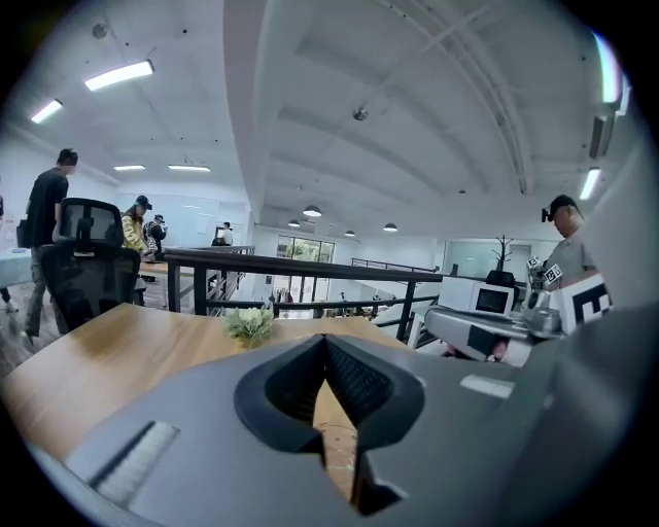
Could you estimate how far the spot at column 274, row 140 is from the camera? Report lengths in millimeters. It's roughly 2994 millimeters from the lens.
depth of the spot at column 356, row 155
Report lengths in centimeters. It's 340.8 centimeters away.
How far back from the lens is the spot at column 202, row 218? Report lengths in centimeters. The spot at column 202, row 218 sits about 385.1 centimeters away.
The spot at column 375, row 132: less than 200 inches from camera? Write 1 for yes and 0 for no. 1
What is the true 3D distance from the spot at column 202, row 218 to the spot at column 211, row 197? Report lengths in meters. It's about 0.740 meters.
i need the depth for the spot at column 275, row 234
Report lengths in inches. Close to 251.1 inches.
